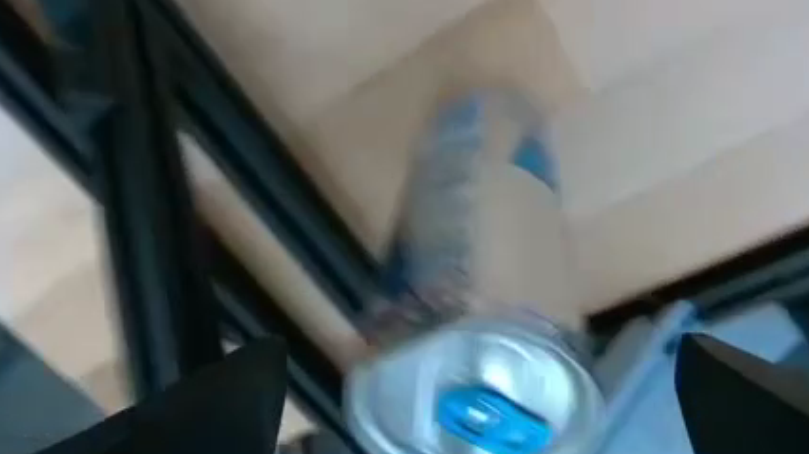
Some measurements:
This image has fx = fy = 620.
Query: Q: how far are the fingertips from the silver-lidded can at x=470, y=401? Answer in centimeters. Digits only.
Result: 3.2
